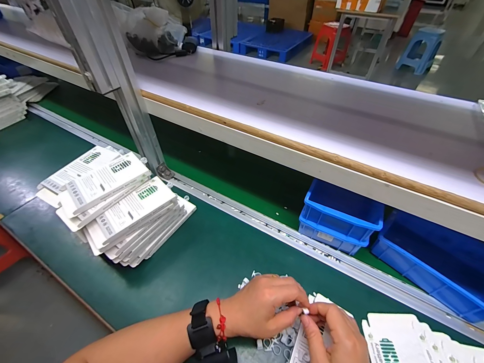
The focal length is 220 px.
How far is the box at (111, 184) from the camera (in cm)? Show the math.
Edges: (62, 205), (143, 164)
Real size ≈ 17.5 cm
Apparent size = √((143 − 62)² + (205 − 164)²) = 91 px
Distance from the camera = focal length × real size / apparent size = 220 × 17.5 / 91 = 42.3 cm
